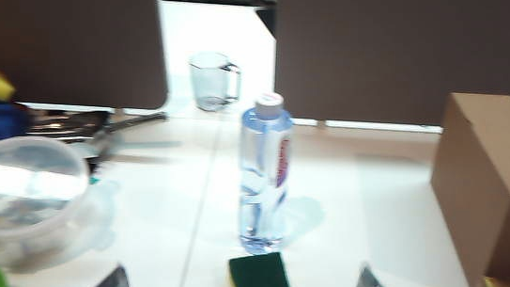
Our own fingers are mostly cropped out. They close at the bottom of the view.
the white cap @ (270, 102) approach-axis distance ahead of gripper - 14 in
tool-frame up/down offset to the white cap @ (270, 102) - down: 6 in
